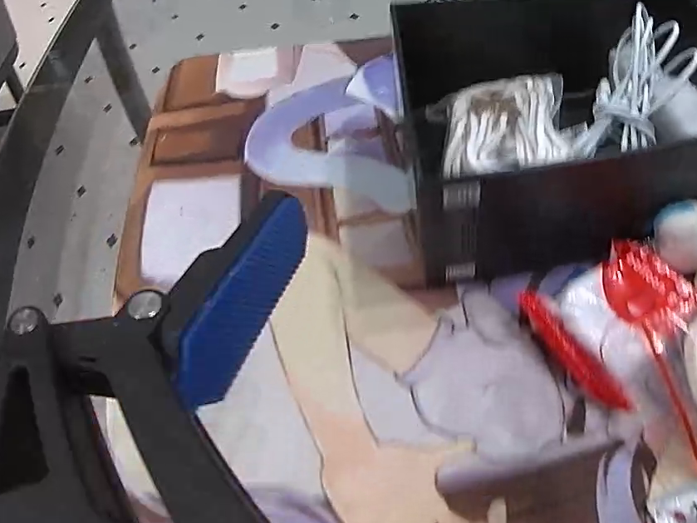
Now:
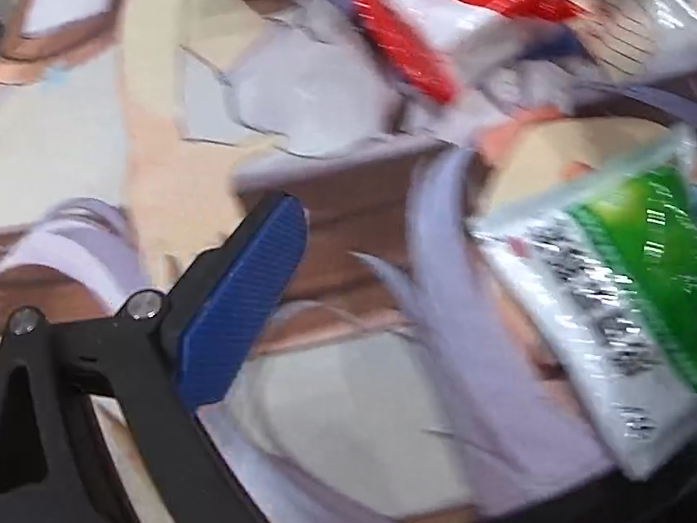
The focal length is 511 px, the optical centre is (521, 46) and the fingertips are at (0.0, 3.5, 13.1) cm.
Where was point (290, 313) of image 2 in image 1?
out of view
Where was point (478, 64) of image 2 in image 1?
[643, 373]
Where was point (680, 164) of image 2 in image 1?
out of view
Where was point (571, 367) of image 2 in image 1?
out of view
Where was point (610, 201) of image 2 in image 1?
out of view
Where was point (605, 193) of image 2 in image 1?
out of view
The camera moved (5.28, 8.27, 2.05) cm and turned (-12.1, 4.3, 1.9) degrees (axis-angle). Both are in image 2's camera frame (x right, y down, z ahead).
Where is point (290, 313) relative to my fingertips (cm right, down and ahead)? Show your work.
Match in image 1: out of view, so can't triangulate
Depth by eye ≈ 11.1 cm
Right of the camera ≈ -6.1 cm
Down from the camera ≈ 7.0 cm
Offset = (right, down, depth) − fingertips = (-6.1, 7.0, 11.1) − (0.0, 3.5, 13.1) = (-6.1, 3.5, -2.0) cm
Is that point where the fingertips would close? no
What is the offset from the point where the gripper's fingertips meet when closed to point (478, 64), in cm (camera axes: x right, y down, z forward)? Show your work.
Match in image 1: (643, 373)
Lens distortion: too large to triangulate
Depth by eye ≈ 16.4 cm
Right of the camera = (x − centre x) × depth ÷ focal length = (478 − 521) × 16.4 ÷ 511 = -1.4 cm
Down from the camera = (y − centre y) × depth ÷ focal length = (64 − 46) × 16.4 ÷ 511 = 0.6 cm
Offset = (right, down, depth) − fingertips = (-1.4, 0.6, 16.4) − (0.0, 3.5, 13.1) = (-1.4, -2.9, 3.3) cm
Is that point where the fingertips would close? no
